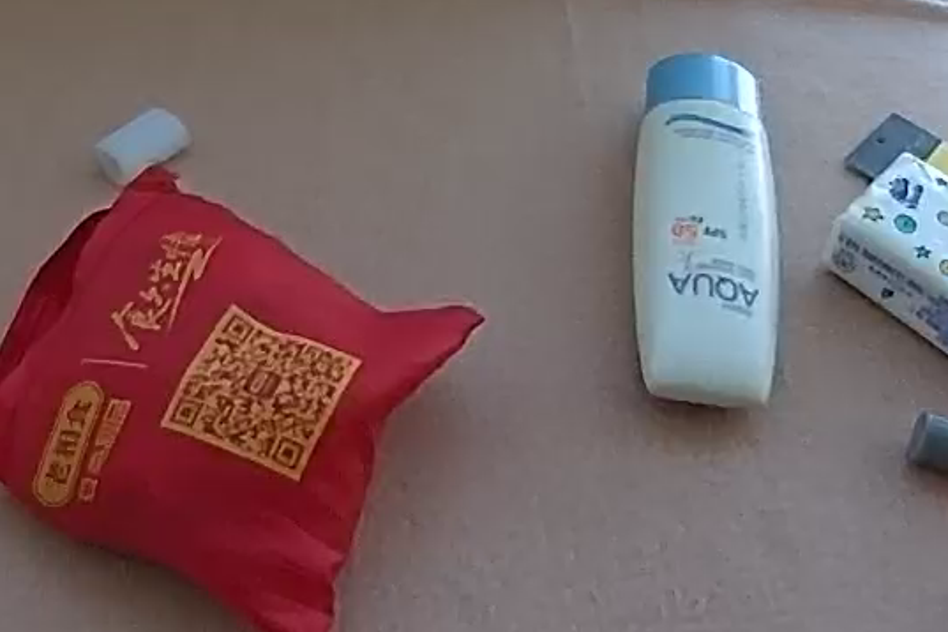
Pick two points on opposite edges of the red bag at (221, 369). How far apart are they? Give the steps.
Physical span: about 8.8 cm
Opposite edges: (134, 553), (281, 246)
Span in the image = sqrt((281 - 134)^2 + (553 - 246)^2) = 340 px
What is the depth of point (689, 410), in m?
0.31
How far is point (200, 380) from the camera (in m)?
0.25
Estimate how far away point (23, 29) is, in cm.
41.9
